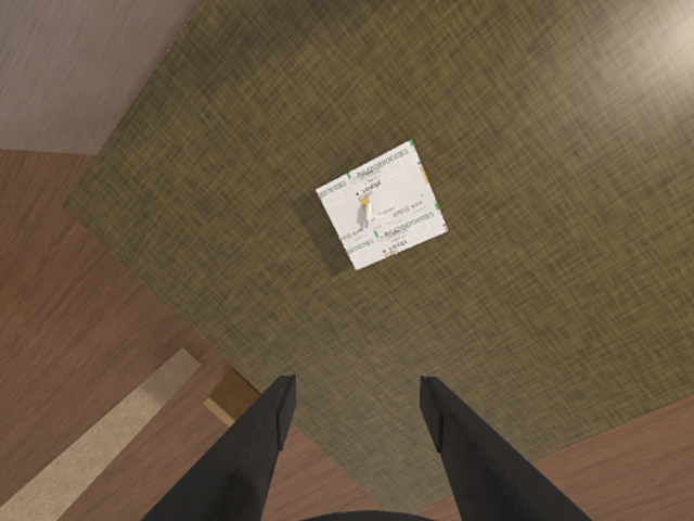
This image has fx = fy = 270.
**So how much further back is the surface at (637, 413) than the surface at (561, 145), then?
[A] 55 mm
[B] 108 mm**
[B]

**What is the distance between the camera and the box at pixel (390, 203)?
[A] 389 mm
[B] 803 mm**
[A]

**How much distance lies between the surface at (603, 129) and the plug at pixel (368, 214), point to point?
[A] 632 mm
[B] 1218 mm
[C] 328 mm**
[C]

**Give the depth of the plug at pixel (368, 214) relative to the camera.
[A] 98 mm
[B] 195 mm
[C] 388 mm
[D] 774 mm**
[C]

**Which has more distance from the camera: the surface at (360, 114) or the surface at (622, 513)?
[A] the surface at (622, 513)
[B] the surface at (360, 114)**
[A]

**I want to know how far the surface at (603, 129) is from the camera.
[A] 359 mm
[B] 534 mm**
[A]

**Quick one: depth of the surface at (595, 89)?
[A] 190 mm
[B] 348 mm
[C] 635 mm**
[B]

